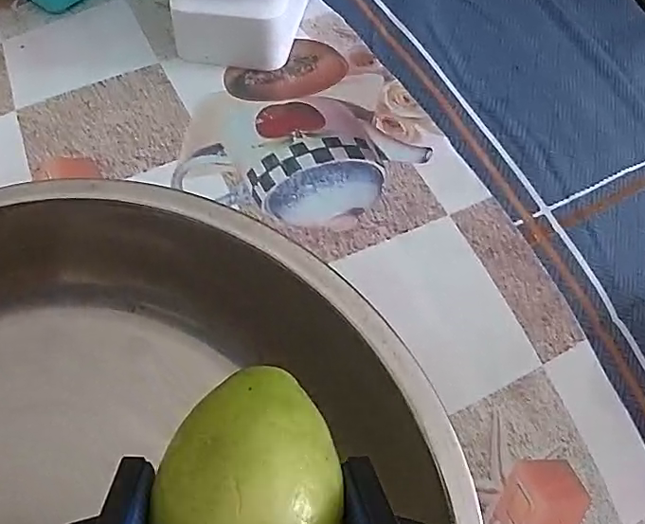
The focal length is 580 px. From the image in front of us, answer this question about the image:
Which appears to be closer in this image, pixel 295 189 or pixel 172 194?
pixel 172 194

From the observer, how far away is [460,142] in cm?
22.0

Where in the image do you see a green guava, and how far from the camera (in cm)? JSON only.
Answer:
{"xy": [247, 493], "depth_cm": 9.2}

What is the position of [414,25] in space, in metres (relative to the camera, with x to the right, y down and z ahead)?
(0.045, -0.111, 0.256)

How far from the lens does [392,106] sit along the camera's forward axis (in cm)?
22.8

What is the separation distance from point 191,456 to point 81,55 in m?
0.208

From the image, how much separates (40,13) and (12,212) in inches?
6.13

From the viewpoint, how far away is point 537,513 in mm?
153

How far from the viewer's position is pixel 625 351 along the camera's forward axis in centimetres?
18.2

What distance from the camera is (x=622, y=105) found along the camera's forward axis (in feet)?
0.802

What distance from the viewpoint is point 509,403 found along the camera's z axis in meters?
0.170

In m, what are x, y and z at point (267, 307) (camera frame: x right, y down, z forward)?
(-0.015, 0.013, 0.160)

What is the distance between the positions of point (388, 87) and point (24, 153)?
150mm

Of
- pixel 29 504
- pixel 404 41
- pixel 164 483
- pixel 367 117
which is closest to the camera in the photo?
pixel 164 483

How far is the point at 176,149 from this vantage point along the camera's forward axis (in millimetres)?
210

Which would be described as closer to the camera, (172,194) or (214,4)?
(172,194)

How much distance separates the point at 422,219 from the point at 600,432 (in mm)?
93

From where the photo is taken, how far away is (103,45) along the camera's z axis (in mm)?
241
